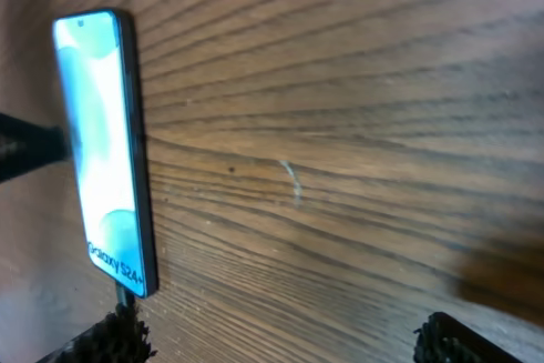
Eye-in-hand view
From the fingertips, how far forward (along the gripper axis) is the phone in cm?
12.5 cm more.
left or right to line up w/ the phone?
I'd say left.
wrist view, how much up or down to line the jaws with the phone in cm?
7.2 cm up.
